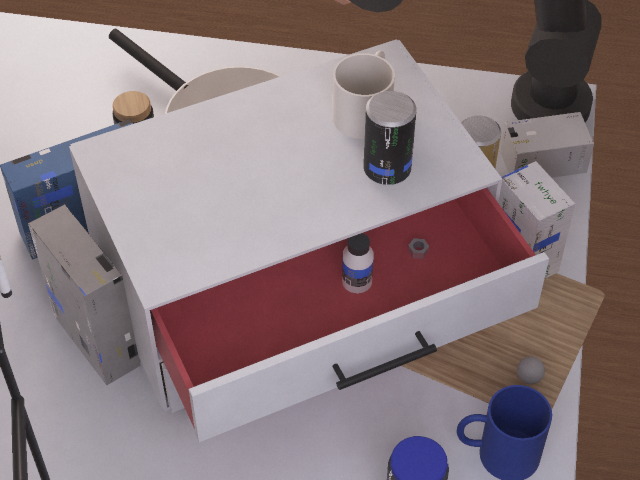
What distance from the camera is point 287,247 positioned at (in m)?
1.65

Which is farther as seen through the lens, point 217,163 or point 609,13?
point 609,13

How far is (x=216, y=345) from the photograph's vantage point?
1.69 meters

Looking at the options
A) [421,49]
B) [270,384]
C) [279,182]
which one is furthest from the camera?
[421,49]

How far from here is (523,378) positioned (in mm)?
1788

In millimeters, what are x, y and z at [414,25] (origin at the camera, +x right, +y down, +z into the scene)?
(275, -625, 3661)

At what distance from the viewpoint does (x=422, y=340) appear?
5.342ft

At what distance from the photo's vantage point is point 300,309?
1730mm

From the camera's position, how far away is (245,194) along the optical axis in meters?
1.70

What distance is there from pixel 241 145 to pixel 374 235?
0.23 meters

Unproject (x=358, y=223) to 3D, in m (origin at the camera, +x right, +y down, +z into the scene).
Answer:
(0.051, -0.022, 1.673)

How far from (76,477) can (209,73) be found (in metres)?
0.76

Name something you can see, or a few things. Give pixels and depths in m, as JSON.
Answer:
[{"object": "box", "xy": [538, 211], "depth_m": 1.798}, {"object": "mug", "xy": [515, 420], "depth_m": 1.742}]

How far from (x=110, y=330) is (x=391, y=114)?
1.592ft

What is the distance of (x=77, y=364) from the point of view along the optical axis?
1.83m

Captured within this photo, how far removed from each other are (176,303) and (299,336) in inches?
7.05

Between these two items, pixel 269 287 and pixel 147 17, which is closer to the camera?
pixel 269 287

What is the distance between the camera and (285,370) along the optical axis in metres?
1.56
